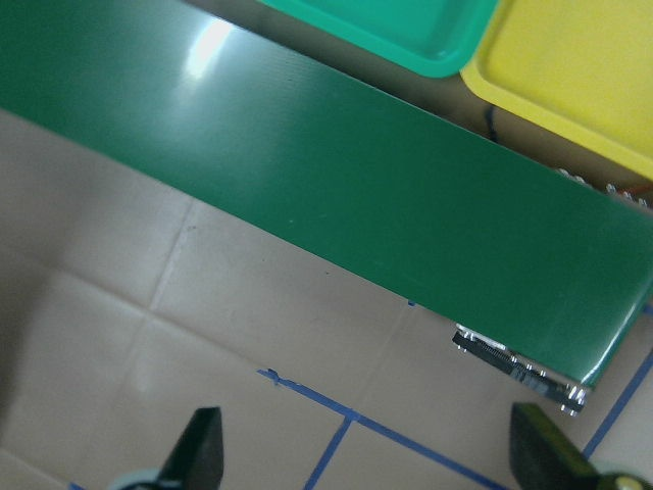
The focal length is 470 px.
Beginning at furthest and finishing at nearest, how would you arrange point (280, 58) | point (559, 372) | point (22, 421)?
point (22, 421), point (559, 372), point (280, 58)

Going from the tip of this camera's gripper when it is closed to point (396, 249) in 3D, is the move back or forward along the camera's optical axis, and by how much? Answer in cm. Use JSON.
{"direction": "forward", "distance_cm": 24.6}

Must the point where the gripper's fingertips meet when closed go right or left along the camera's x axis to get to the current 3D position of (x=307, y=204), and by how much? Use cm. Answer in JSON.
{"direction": "left", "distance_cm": 3.2}

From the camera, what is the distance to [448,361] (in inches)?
19.52

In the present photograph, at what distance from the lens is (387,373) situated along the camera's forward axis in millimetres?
504

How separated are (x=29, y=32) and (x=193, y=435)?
423 mm

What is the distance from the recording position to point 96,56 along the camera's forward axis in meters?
0.399

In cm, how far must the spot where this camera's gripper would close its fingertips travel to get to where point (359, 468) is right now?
41.4

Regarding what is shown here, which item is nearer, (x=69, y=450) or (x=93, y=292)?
(x=93, y=292)

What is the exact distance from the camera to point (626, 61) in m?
0.429

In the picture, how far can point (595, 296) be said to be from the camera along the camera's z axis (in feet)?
1.307

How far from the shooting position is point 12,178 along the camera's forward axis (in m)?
0.501

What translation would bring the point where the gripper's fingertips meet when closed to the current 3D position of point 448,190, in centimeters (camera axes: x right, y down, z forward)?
(8.6, -10.3, 23.4)

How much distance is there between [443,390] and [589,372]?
14.7 centimetres

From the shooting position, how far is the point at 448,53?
0.423m

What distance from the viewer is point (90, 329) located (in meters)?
0.524

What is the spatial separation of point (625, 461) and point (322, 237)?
410 mm

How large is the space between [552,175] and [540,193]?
1.7cm

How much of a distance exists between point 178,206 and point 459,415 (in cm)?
37.2

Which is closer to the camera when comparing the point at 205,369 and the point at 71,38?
the point at 71,38

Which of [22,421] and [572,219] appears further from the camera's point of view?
[22,421]

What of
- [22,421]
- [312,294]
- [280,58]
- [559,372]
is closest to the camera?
[280,58]

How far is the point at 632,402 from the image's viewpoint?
0.487 m

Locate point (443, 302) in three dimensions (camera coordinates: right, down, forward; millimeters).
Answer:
(96, 53, 410)

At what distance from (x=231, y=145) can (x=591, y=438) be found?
473mm

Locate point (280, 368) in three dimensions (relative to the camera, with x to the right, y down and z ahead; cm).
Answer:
(-5.7, 13.7, 51.3)

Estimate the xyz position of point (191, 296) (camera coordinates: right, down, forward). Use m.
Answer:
(-0.152, 0.059, 0.507)
